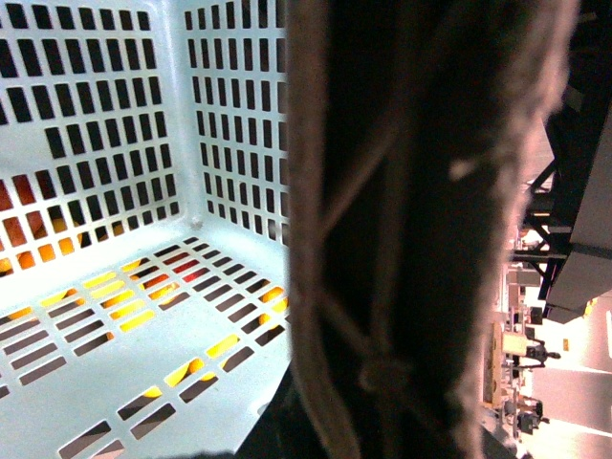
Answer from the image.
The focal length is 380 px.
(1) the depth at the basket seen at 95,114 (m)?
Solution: 0.269 m.
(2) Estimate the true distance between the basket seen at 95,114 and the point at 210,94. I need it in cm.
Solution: 8.3 cm.
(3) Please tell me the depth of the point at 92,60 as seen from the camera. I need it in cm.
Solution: 25.6 cm.
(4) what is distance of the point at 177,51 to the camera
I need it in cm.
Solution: 28.9 cm.
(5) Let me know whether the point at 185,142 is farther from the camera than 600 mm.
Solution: Nope.
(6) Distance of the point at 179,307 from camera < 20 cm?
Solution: Nope.
